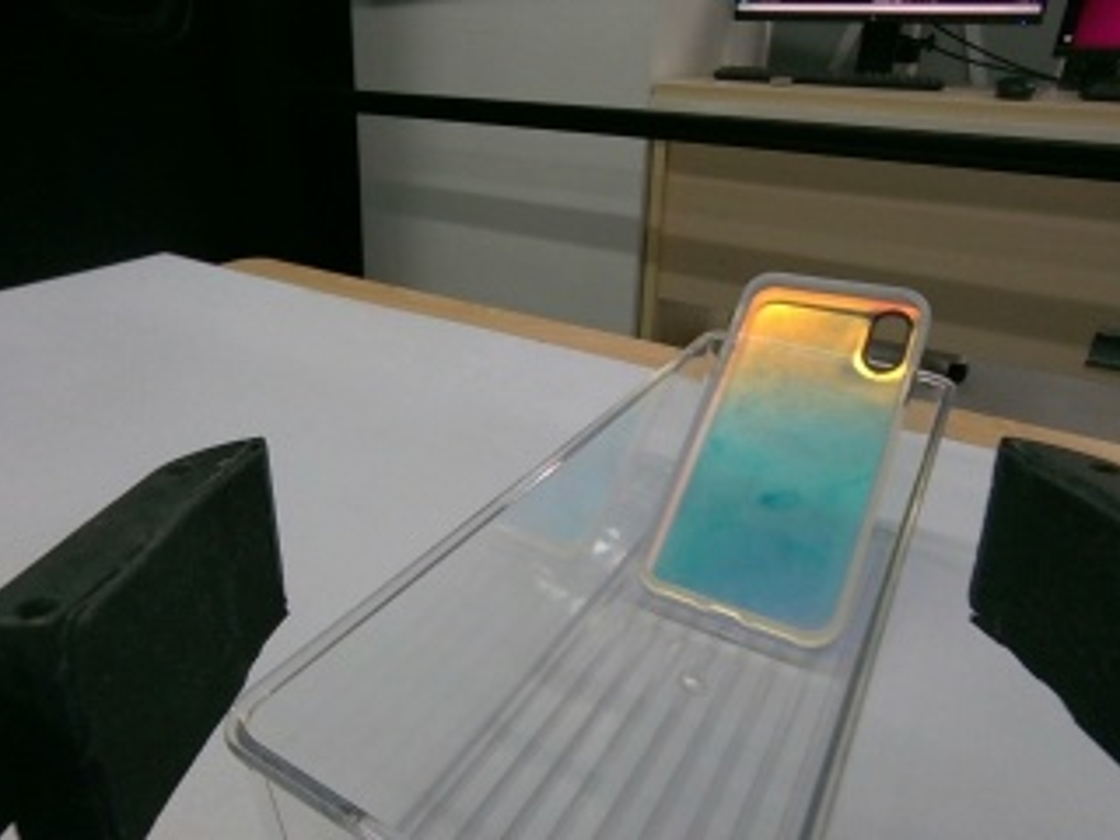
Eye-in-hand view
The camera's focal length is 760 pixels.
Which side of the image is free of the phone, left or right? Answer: left
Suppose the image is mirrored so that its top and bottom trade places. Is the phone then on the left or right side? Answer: right
